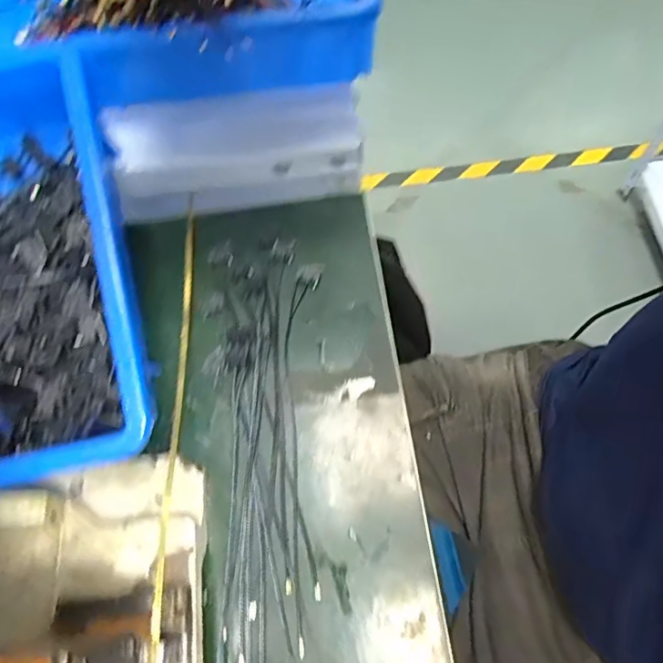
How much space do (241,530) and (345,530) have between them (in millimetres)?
74

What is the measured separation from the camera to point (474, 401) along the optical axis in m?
0.56

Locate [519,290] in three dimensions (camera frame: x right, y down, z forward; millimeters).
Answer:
(520, -115, 1432)

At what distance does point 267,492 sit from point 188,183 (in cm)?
26.1

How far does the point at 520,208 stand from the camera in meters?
1.35

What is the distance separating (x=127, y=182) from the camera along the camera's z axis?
1.415 ft

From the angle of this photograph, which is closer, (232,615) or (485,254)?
(232,615)

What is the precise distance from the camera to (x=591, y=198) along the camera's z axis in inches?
51.35

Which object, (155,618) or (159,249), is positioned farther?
(159,249)

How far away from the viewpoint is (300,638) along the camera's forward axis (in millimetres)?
340

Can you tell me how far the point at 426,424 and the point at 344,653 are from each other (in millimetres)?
262

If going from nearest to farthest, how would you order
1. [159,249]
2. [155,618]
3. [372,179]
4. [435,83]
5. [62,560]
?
[155,618] < [62,560] < [159,249] < [372,179] < [435,83]

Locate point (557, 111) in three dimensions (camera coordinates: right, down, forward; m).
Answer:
(0.720, -0.699, 1.648)

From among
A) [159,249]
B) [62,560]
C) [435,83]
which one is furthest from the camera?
[435,83]

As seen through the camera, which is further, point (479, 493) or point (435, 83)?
point (435, 83)

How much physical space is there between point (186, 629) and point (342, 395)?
0.18 meters

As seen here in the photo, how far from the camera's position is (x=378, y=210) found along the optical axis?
1.33 m

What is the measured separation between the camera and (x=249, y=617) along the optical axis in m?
0.35

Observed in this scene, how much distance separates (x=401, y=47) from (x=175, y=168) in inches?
46.81

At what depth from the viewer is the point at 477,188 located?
1326 millimetres

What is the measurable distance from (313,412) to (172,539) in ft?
0.43

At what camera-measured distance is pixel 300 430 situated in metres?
0.39

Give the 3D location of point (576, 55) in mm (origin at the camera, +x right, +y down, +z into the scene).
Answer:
(677, -766, 1435)
